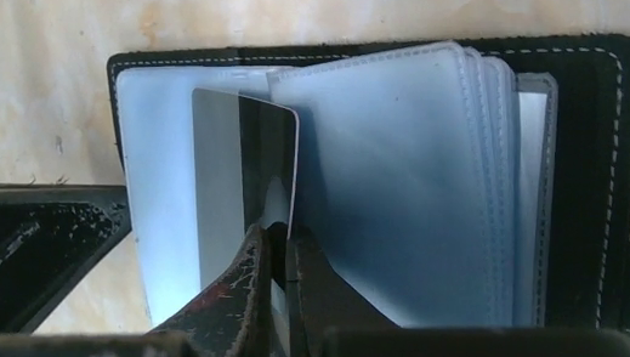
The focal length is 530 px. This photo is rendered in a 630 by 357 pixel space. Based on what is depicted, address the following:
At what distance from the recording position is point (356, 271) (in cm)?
13.7

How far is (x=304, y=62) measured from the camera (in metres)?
0.142

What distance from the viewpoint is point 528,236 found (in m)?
0.112

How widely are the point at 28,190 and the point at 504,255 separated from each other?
0.146 m

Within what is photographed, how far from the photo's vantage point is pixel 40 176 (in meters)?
0.241

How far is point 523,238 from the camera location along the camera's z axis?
0.370 feet

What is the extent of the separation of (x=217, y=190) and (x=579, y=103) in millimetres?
105

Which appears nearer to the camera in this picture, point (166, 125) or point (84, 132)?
point (166, 125)

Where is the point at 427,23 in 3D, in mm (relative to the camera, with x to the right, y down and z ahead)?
(26, -36, 121)

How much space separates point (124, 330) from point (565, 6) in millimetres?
210

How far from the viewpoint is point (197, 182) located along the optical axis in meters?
0.173

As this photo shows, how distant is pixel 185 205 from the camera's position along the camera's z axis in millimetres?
178

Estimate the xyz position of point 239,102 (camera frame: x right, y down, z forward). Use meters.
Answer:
(-0.022, -0.022, 0.150)

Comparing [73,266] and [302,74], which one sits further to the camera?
[73,266]

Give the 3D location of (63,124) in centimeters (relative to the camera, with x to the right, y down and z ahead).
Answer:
(-10.7, -2.3, 21.9)

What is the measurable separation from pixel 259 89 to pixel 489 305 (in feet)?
0.271

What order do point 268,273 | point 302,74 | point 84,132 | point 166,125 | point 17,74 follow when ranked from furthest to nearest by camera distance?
1. point 17,74
2. point 84,132
3. point 166,125
4. point 302,74
5. point 268,273

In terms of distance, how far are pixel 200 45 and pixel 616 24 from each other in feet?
0.372

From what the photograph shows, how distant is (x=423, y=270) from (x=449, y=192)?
0.020 m

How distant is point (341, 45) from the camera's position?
0.135 meters

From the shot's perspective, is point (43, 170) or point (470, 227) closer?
point (470, 227)

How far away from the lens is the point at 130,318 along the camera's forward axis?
0.226 meters

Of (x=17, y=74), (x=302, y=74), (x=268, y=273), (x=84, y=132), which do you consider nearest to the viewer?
(x=268, y=273)
